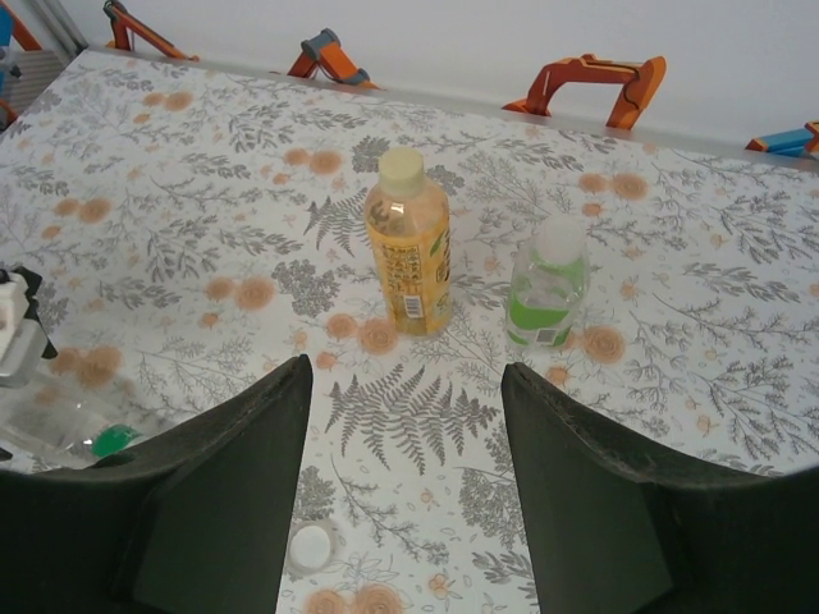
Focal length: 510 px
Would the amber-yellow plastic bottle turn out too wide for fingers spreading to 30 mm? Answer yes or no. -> Yes.
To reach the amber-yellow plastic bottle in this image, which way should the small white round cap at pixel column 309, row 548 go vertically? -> Up.
